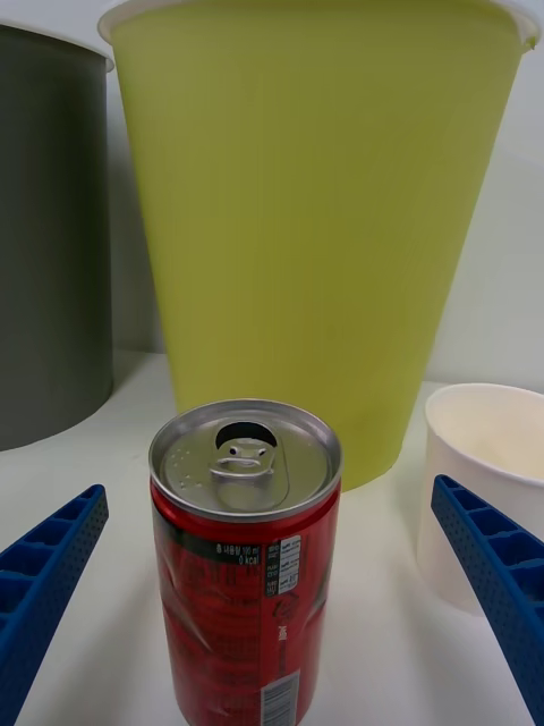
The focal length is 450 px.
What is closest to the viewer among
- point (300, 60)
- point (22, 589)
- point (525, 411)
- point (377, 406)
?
point (22, 589)

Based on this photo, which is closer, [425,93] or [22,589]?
[22,589]

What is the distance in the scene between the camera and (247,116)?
16.2 centimetres

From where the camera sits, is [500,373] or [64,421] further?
[500,373]

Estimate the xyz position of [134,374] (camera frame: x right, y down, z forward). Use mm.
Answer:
(-117, 9, 382)

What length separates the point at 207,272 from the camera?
8.02 inches

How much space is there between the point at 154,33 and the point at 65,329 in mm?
176

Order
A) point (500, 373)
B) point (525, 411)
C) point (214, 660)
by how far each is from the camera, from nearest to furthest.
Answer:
point (214, 660) → point (525, 411) → point (500, 373)

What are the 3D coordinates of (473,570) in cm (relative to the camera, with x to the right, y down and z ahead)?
(5.3, 5.4, 11.4)

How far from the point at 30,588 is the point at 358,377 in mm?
166

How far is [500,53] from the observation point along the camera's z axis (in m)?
0.167

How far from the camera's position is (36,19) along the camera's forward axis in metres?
0.330

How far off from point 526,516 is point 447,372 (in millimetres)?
252

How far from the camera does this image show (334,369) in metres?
0.218

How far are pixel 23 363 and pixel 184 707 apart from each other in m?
0.204

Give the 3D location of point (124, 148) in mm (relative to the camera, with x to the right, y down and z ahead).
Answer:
(-113, -167, 342)

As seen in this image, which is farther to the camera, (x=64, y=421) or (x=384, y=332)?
(x=64, y=421)

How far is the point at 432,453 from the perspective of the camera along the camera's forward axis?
0.592ft

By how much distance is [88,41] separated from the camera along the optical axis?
1.083ft

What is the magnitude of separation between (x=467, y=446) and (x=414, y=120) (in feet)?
0.465

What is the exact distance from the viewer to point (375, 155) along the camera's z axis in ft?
0.555

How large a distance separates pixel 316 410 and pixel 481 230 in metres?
0.217

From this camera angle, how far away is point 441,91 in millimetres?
162
